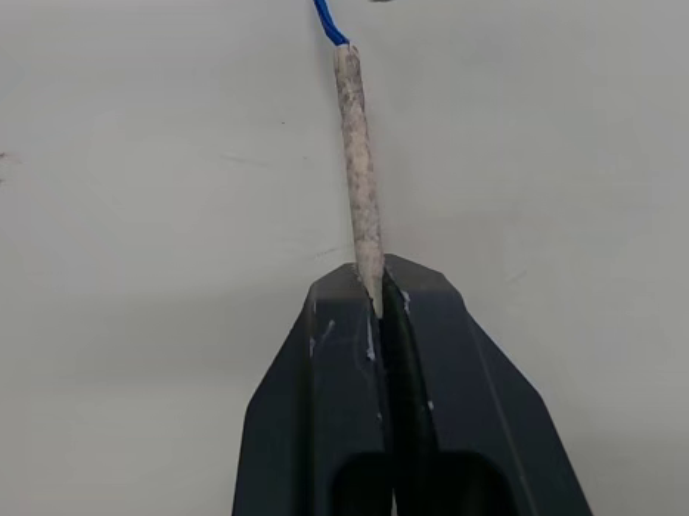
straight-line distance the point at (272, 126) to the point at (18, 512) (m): 0.082
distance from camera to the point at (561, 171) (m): 0.117
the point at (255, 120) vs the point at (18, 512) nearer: point at (18, 512)
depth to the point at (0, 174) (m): 0.114
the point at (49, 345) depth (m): 0.099
